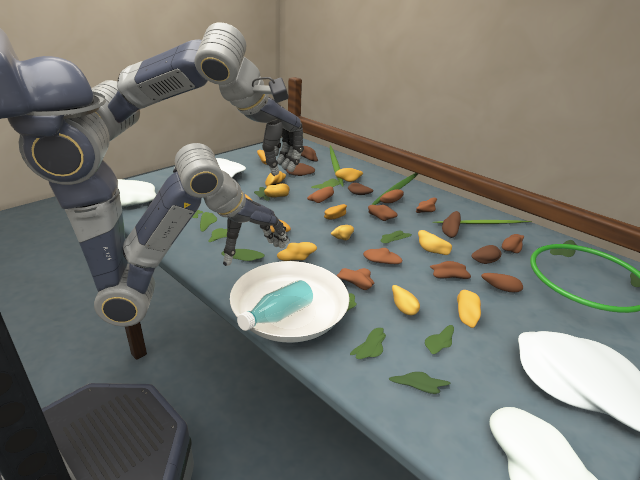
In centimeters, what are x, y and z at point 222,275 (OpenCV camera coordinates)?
(-24.5, 8.9, 109.2)

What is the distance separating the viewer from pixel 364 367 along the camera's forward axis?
0.860 metres

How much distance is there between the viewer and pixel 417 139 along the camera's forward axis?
3.291m

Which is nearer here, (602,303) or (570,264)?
(602,303)

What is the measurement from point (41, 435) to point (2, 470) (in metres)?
0.093

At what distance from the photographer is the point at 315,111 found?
3.909 metres

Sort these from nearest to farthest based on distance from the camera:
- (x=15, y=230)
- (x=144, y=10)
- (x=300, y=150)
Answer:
1. (x=300, y=150)
2. (x=15, y=230)
3. (x=144, y=10)

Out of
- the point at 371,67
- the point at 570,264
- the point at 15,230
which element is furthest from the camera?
the point at 371,67

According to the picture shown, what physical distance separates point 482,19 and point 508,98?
0.507 metres

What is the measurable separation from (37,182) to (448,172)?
8.894 feet

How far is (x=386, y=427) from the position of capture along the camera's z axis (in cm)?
74.8

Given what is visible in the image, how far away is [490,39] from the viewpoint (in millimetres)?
2692

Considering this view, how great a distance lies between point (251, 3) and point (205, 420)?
10.676 ft

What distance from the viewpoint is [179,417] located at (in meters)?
1.323

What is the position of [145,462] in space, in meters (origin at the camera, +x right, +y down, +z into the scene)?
(-0.479, 0.611, 1.193)

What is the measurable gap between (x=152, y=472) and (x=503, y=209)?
2661 millimetres

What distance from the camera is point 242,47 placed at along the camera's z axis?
0.662m

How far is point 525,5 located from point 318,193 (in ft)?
6.490

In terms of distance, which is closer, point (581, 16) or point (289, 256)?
point (289, 256)

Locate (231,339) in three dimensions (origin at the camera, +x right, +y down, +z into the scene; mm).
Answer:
(-397, 447, 1952)

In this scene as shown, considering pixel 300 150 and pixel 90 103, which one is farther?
pixel 300 150

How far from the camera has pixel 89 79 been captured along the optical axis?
289.6 cm

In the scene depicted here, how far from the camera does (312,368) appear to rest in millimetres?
851
